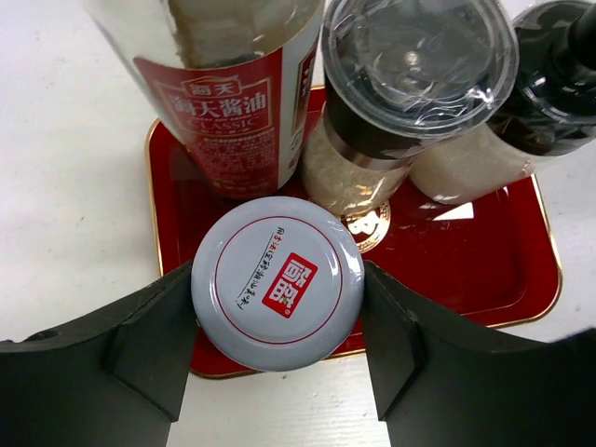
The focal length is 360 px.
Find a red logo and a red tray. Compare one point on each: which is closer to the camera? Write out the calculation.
Red logo: at (286, 291), depth: about 11.9 cm
Red tray: at (480, 258), depth: about 23.6 cm
Comparison: 11.9 < 23.6
Closer: red logo
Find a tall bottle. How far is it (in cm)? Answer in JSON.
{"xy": [222, 67], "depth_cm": 8.6}
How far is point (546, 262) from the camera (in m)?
0.223
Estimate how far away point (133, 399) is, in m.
0.083
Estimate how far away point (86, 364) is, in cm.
6.4
